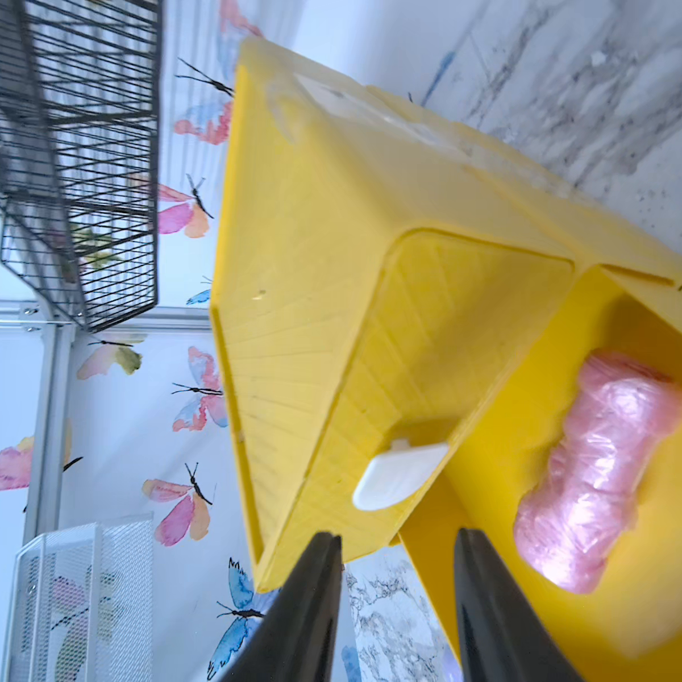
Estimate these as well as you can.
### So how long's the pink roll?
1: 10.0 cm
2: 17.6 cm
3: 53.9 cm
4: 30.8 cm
1

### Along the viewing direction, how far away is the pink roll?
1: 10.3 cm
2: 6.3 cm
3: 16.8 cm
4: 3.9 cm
3

